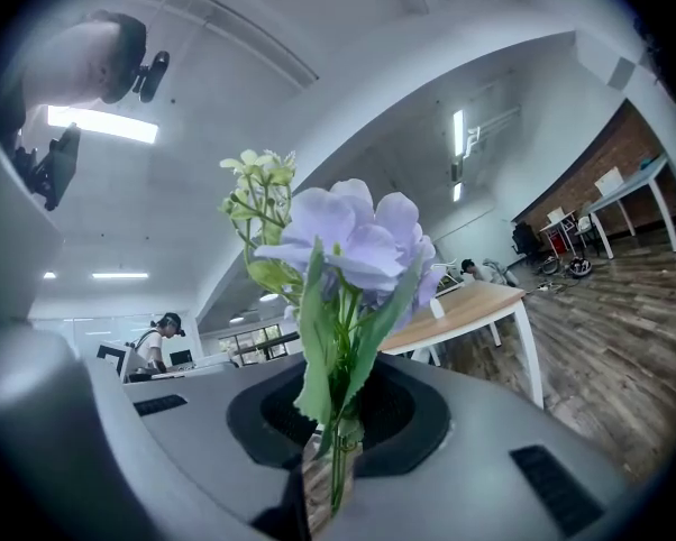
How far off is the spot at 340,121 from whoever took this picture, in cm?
116.4 centimetres

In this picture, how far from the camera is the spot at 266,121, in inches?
71.1 inches

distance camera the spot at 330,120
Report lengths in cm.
122.9 centimetres

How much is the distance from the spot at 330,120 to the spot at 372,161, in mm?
2167 millimetres

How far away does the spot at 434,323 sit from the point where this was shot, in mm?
905 millimetres

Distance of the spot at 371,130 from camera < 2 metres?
Yes

